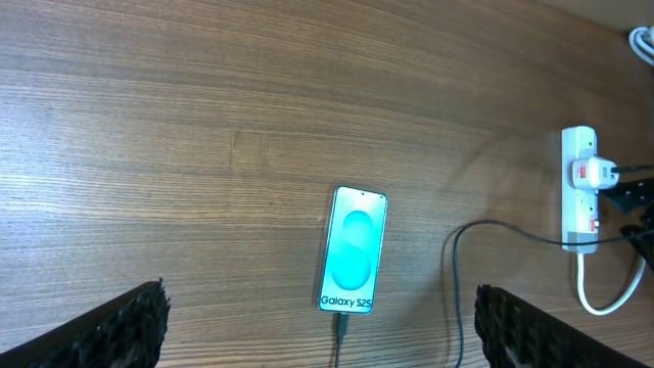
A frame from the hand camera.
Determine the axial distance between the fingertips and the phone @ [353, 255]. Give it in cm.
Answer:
24.7 cm
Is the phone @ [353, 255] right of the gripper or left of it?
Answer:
right
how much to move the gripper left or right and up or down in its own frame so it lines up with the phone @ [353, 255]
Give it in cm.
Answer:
right 3.0 cm, down 17.6 cm
